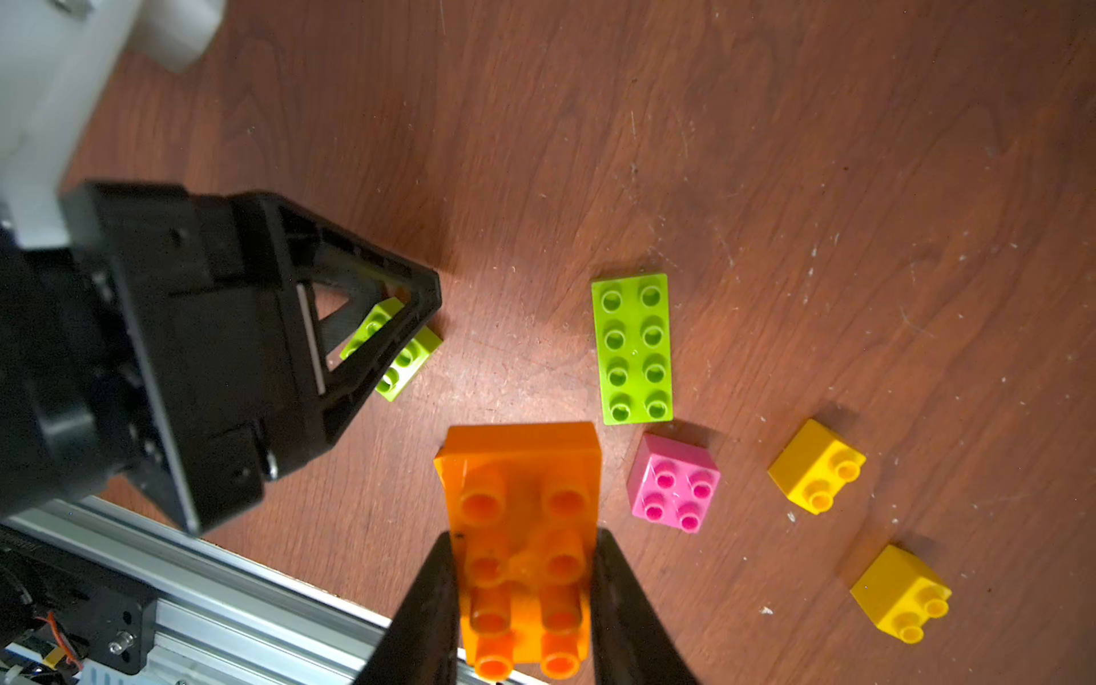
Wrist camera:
If I tell you to grab whichever is farther right in the image, which do you take, the lime-green brick near (629,301) or the lego near (899,593)?
the lego

If I tell a helper to swap the lego near (899,593) with the lime-green brick near (629,301), in which direction would they carry the lego near (899,593) across the image, right or left?
left

If you scatter-plot the objects' pixel coordinates on matplotlib's default y-up axes without inverting them, which of the lego near (899,593) or the lime-green brick near (629,301) is plotted higher?
the lego

